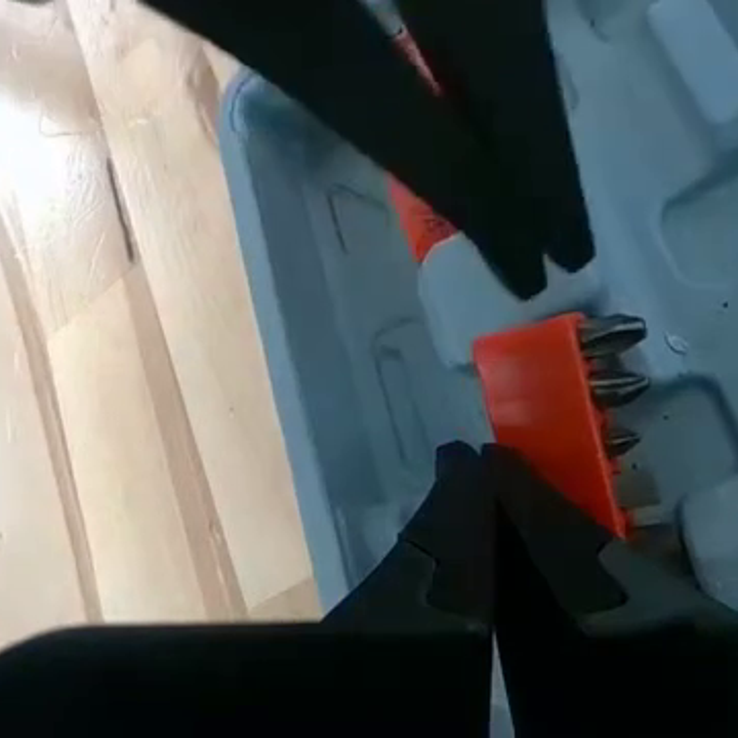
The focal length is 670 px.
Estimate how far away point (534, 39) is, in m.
0.066
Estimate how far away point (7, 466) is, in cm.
17.9
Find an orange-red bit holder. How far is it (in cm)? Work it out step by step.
Location: (548, 421)
Edges: (507, 446), (604, 423)
Apparent span = √((604 − 507)² + (446 − 423)²) = 100 px
Physical span ≈ 1.4 cm
Distance from the camera = focal length × physical span / apparent span = 670 × 1.4 / 100 = 9.4 cm
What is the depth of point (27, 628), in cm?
16.5
